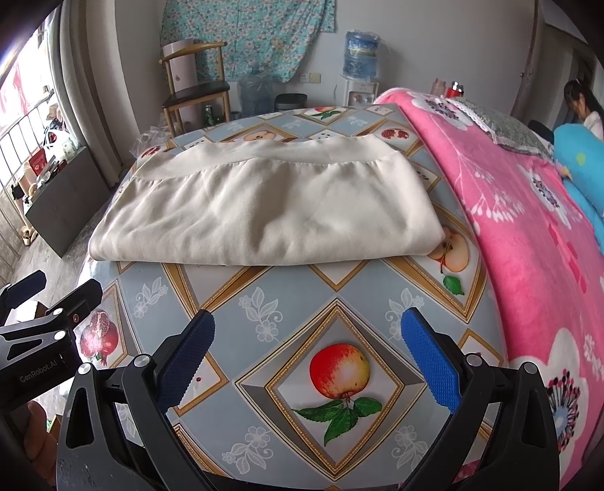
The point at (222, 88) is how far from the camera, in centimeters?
Relative to the camera, the point at (222, 88) sits at a depth of 101.9 centimeters.

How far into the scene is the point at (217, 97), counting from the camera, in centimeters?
The camera sees the point at (217, 97) at a depth of 103.5 centimeters.

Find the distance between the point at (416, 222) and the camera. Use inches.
From where the picture was taken, the point at (416, 222) is about 10.0 inches away.

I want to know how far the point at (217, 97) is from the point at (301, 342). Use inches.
The point at (217, 97) and the point at (301, 342) sit about 53.4 inches from each other.

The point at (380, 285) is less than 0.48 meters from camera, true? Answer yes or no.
Yes.

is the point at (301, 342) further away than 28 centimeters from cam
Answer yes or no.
No.

